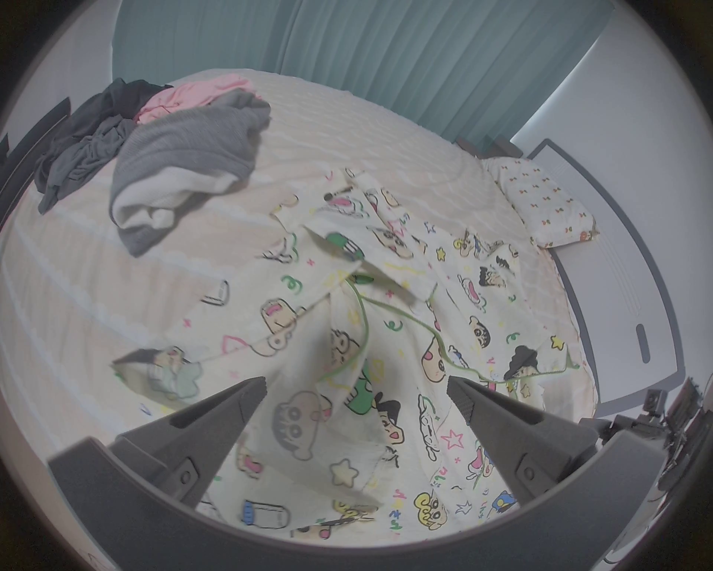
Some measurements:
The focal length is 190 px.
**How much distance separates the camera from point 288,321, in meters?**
0.151 m

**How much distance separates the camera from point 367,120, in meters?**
0.512 m

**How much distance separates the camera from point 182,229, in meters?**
0.153 m

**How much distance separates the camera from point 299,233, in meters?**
0.176 m

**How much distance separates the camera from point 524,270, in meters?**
0.406 m

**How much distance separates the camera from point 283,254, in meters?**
0.162 m

